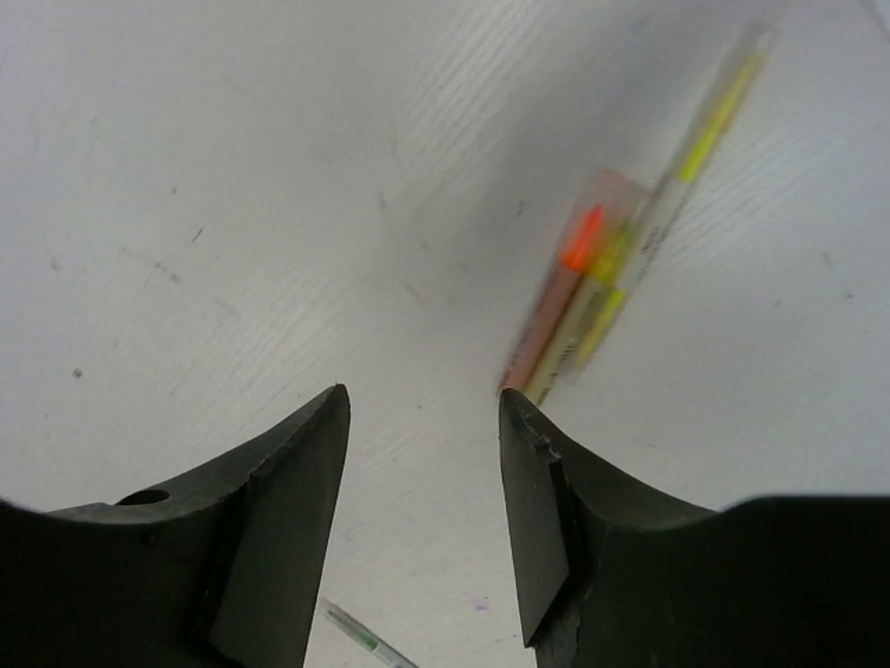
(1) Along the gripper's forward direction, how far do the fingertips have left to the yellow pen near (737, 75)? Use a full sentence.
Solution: To be level with the yellow pen near (737, 75), the gripper must still advance 0.109 m.
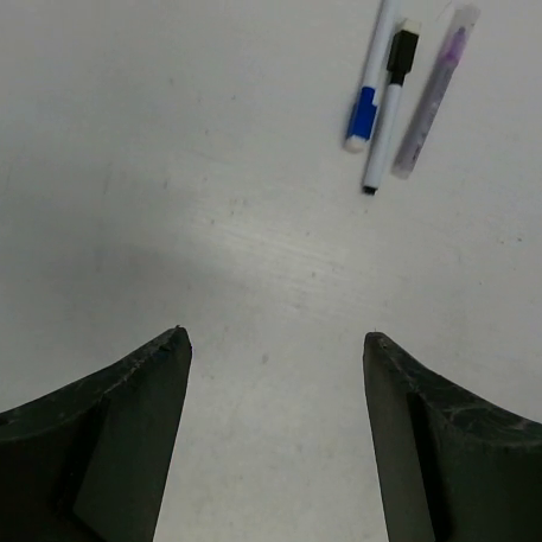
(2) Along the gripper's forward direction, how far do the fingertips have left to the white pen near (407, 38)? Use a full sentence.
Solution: To be level with the white pen near (407, 38), the gripper must still advance 0.228 m.
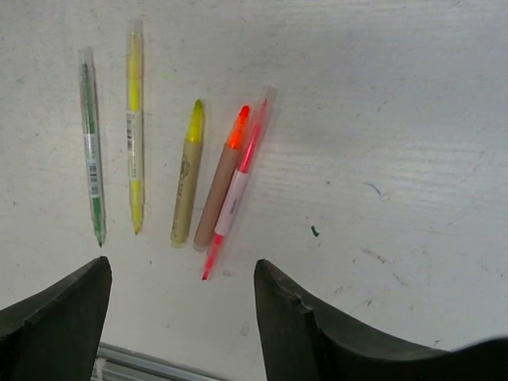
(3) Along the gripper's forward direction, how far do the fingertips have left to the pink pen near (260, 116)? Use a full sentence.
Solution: To be level with the pink pen near (260, 116), the gripper must still advance 0.115 m.
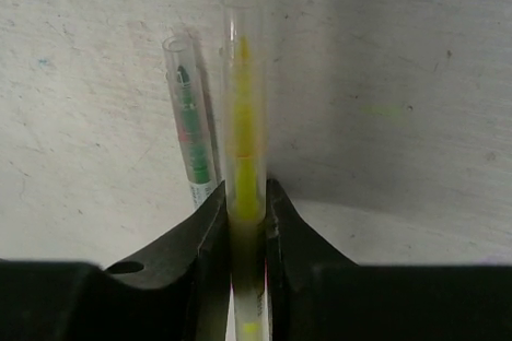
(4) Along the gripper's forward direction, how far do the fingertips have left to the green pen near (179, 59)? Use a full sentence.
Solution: To be level with the green pen near (179, 59), the gripper must still advance 0.007 m.
